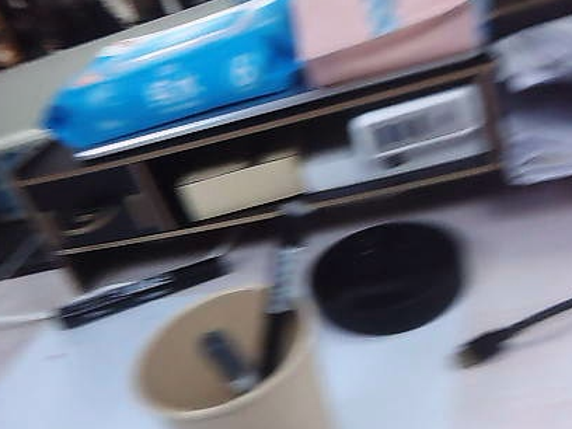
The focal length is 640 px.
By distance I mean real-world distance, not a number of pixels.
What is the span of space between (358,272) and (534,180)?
11.9cm

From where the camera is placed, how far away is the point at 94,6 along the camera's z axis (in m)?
0.647

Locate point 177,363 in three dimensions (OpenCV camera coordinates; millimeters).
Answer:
(-45, 62, 259)

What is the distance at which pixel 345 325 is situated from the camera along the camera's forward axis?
0.376 m

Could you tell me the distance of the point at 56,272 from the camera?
59.6cm

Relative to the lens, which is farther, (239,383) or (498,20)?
(498,20)

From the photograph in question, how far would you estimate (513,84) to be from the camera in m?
0.364

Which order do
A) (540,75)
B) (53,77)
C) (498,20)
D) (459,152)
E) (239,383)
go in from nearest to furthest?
(239,383) → (540,75) → (459,152) → (498,20) → (53,77)

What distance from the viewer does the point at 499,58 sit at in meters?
0.386

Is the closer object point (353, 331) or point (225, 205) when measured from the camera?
point (353, 331)

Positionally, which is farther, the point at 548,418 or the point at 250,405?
the point at 548,418

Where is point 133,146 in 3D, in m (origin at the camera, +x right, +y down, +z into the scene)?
(-0.110, -0.049, 0.459)

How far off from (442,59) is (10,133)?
53.9 centimetres

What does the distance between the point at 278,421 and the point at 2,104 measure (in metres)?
0.626

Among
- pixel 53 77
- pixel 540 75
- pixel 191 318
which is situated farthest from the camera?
pixel 53 77

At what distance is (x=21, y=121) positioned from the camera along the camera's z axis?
2.373 ft

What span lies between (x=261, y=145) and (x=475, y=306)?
20.0 centimetres

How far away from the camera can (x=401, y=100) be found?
16.19 inches

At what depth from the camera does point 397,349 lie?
1.147 ft

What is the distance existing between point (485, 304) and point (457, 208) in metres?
0.117

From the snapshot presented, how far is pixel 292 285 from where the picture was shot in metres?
0.236

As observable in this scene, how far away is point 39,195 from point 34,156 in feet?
0.143

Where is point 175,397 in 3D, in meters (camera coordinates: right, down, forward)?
(-0.044, 0.073, 0.251)
